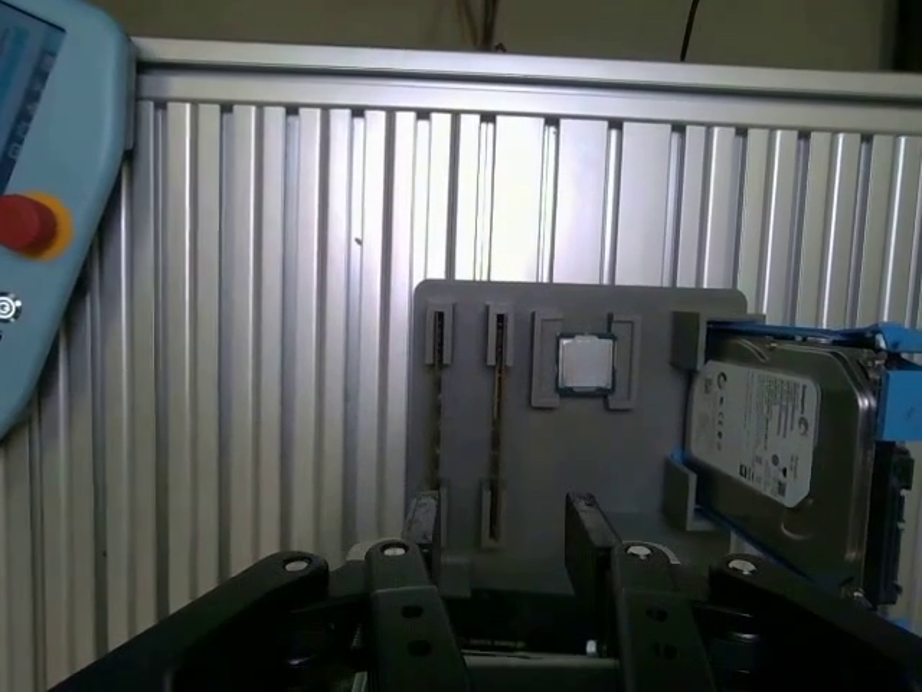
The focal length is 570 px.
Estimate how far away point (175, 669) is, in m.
0.076
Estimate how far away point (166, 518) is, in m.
0.365
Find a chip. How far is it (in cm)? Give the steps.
Position in the image: (584, 362)
Opposite edges: (586, 335), (586, 392)
Size in pixels = 392 - 335 = 57 px
True size: about 3.5 cm
Distance = focal length * true size / size in pixels = 570 * 3.5 / 57 = 35.0 cm
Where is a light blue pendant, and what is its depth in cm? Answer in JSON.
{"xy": [52, 188], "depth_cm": 31.3}
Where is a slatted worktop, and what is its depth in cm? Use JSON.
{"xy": [260, 362], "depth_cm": 35.6}
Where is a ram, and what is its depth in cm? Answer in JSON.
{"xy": [497, 420], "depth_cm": 35.0}
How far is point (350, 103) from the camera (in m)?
0.343
